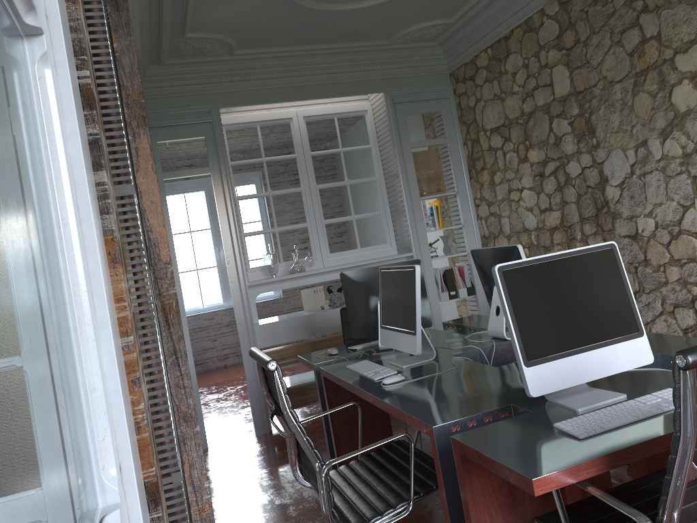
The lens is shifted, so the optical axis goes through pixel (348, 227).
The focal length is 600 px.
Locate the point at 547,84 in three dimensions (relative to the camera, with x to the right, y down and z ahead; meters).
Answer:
(1.44, -1.04, 4.36)

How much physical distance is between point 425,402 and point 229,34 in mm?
3121

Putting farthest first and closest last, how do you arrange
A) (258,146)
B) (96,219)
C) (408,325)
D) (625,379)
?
(258,146)
(408,325)
(625,379)
(96,219)

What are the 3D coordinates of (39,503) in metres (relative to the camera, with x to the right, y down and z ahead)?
(-0.15, 0.14, 0.30)

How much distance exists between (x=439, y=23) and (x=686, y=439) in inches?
161

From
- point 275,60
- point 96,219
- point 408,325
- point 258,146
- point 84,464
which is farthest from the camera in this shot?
point 258,146

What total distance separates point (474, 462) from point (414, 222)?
12.3ft

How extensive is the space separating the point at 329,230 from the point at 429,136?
1.55 m

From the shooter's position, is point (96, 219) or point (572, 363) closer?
point (96, 219)

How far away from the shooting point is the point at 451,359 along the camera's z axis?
2896 mm

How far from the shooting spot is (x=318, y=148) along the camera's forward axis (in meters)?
5.55

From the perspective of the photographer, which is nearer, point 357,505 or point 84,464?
point 84,464

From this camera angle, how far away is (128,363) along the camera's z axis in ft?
2.19

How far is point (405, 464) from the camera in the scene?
2.38 m

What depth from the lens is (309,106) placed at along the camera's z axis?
219 inches

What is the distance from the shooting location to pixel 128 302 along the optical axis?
0.71m

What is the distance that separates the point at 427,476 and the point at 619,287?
96 centimetres

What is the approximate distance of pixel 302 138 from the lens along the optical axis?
18.0 ft

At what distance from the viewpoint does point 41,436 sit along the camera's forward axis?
0.33 meters

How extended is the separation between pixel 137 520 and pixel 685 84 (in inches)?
140

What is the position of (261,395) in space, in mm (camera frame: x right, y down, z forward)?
(-695, 1347, 4830)

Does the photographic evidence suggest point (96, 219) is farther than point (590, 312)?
No

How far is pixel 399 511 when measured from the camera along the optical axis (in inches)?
82.3
